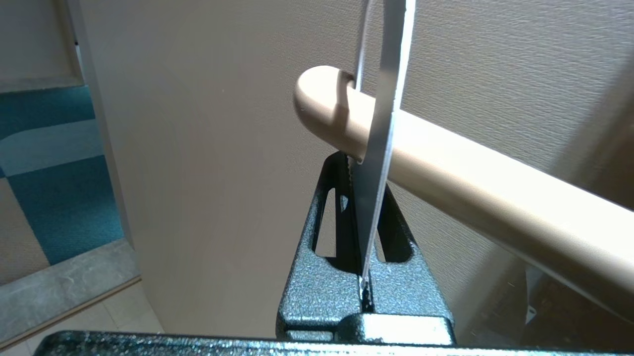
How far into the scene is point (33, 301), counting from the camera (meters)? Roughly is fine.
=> The depth is 1.04 m.
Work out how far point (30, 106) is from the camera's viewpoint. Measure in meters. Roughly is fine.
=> It's about 2.12 m away.
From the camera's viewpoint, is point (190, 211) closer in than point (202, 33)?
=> no
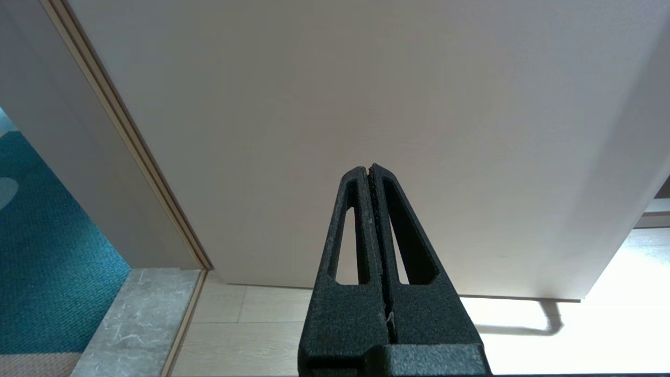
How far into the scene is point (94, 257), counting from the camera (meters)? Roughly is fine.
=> The depth is 1.13 m.
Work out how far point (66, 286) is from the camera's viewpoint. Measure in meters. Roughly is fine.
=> It's about 1.06 m away.
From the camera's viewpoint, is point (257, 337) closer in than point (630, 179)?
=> no
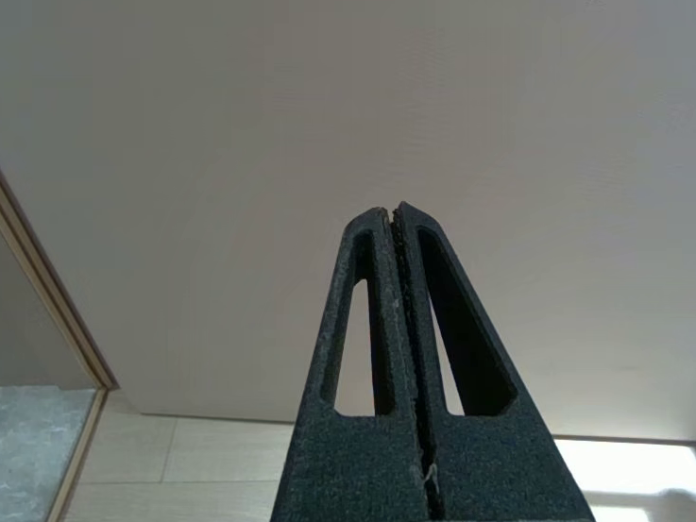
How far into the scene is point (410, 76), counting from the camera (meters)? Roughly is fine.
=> The depth is 0.55 m.
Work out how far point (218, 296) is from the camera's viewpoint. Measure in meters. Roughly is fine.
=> It's about 0.78 m away.
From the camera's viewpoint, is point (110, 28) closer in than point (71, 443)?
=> yes
